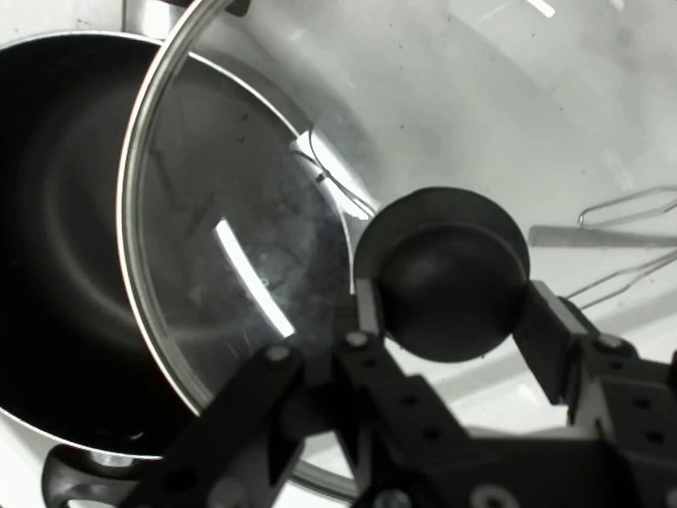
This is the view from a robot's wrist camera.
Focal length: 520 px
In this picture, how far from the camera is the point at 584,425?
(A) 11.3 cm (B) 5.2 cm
A
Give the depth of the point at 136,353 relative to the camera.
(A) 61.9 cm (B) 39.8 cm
B
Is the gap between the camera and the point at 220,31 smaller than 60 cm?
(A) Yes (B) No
A
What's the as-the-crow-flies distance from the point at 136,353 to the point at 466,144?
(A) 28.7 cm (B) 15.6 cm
A
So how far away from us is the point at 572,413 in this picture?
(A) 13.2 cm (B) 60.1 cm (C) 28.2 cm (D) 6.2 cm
A
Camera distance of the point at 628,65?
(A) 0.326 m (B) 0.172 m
A
